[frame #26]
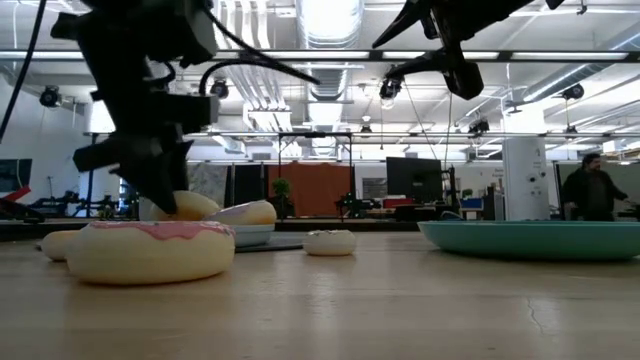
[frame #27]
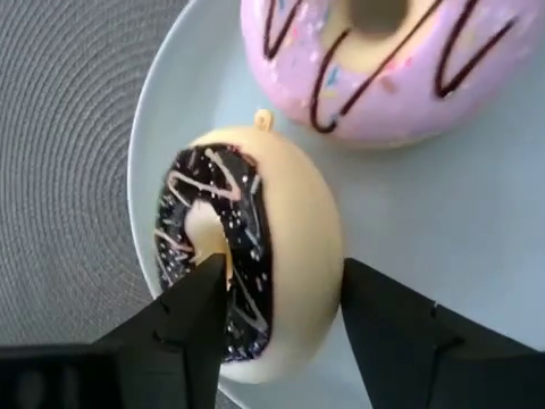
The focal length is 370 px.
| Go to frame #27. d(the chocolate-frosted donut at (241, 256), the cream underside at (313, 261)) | 19 millimeters |
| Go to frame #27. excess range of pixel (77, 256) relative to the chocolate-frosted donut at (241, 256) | 119 millimeters |
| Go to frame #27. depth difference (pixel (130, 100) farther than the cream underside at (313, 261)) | 99 millimeters |
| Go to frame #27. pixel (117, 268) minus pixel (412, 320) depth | 135 millimeters |
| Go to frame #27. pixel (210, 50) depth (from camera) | 162 millimeters |
